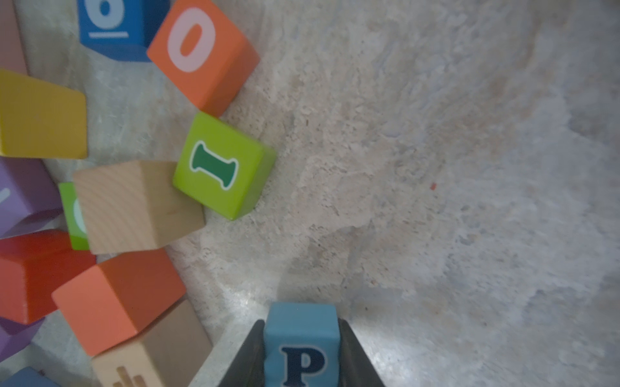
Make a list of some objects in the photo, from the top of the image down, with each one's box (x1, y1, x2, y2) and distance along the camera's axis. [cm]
1. orange block: [147, 0, 260, 117], 7.6 cm
2. dark blue block: [77, 0, 170, 62], 8.0 cm
3. green letter block: [173, 112, 276, 220], 7.7 cm
4. natural wood block: [73, 161, 205, 254], 7.5 cm
5. green letter block: [59, 183, 89, 250], 9.9 cm
6. orange block: [52, 249, 186, 356], 8.5 cm
7. natural wood block: [92, 300, 212, 387], 9.4 cm

